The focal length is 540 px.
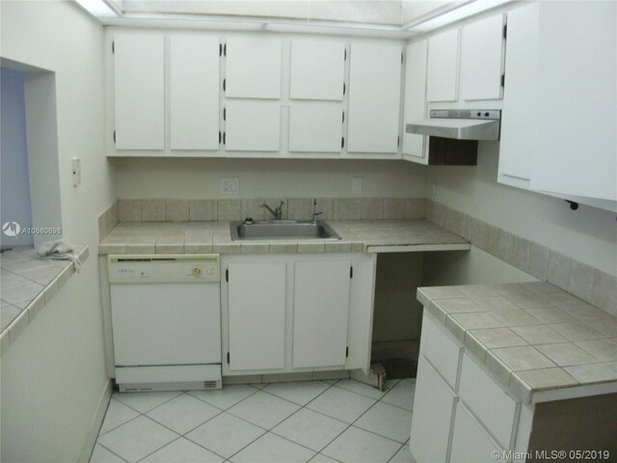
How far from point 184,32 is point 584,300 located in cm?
244

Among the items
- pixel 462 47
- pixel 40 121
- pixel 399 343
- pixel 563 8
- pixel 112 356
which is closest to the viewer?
pixel 563 8

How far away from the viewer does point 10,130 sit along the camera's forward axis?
212 cm

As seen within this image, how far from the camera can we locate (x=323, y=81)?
3.17m

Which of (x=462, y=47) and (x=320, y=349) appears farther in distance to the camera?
(x=320, y=349)

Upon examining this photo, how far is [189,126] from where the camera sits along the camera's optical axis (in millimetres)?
3107

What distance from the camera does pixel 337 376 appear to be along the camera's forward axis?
3357 mm

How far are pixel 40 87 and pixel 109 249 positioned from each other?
1.02 metres

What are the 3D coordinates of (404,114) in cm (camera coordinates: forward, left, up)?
(329, -59, 72)

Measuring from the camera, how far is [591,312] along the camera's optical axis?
2098 millimetres

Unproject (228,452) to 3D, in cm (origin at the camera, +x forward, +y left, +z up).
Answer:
(262, 39, -108)

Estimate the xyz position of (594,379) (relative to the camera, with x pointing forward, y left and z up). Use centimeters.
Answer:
(158, -84, -44)

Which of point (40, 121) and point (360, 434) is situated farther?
point (360, 434)

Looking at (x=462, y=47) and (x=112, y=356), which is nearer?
(x=462, y=47)

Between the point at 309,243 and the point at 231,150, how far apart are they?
732mm

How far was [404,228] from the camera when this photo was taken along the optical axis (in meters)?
3.45

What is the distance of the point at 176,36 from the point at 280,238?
137 centimetres

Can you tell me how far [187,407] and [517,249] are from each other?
1.96m

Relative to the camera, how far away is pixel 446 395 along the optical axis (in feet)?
6.89

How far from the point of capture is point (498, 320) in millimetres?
2004

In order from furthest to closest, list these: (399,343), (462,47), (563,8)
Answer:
(399,343) > (462,47) > (563,8)

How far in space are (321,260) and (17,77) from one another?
1.73m

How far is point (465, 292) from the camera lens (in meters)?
2.29
